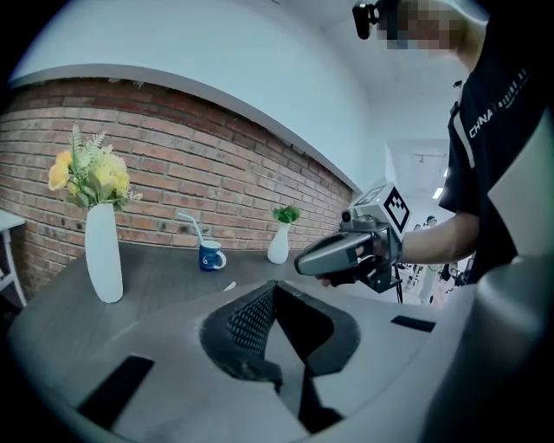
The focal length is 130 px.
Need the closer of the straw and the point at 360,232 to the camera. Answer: The point at 360,232
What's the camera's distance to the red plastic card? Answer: No red plastic card in this image
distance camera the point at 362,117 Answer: 113.7 centimeters
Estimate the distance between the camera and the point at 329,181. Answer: 109.9 centimeters
